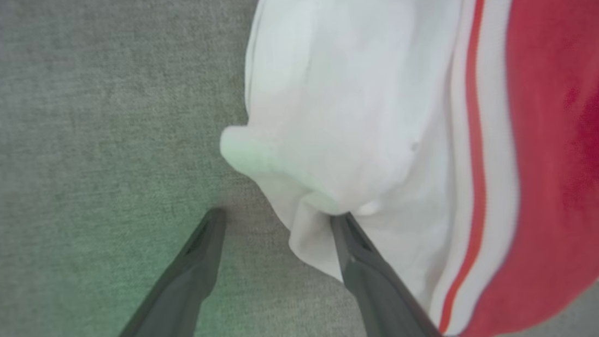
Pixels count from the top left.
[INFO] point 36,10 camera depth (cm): 7
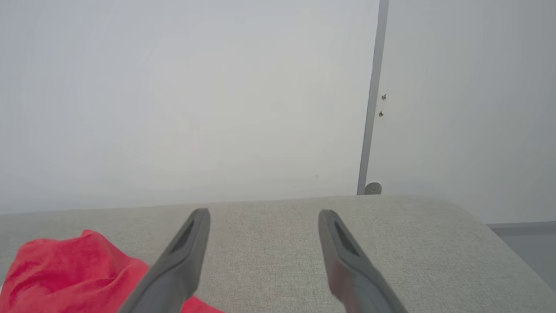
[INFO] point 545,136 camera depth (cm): 72
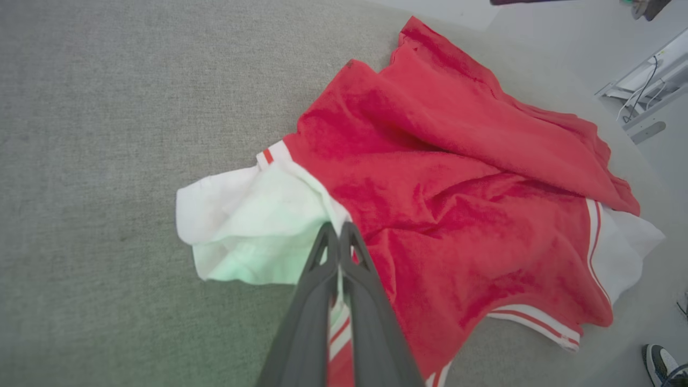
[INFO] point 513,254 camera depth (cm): 16
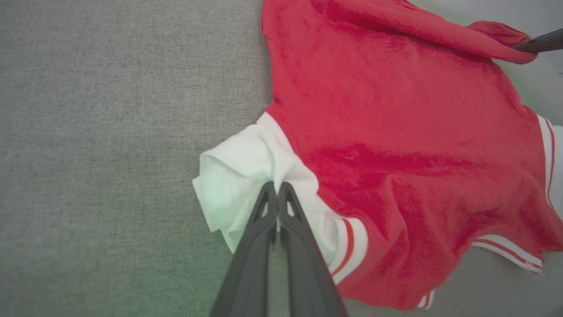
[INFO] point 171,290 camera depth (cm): 11
